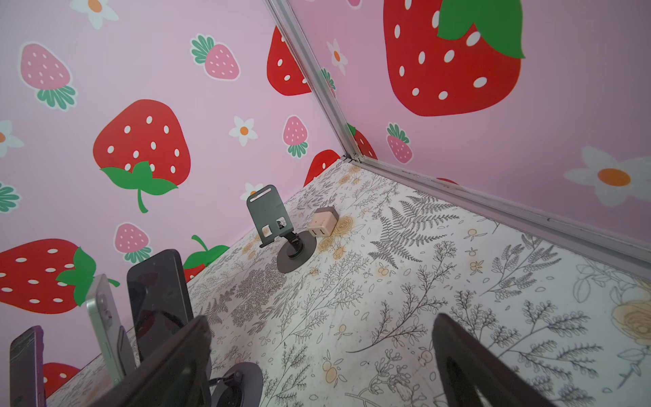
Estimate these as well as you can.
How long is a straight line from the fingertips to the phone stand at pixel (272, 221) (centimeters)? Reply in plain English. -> Approximately 28.8 centimetres.
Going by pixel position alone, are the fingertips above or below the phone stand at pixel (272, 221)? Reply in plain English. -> In the frame, the fingertips are below the phone stand at pixel (272, 221).
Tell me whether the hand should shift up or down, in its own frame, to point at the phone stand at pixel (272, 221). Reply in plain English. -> Move down.
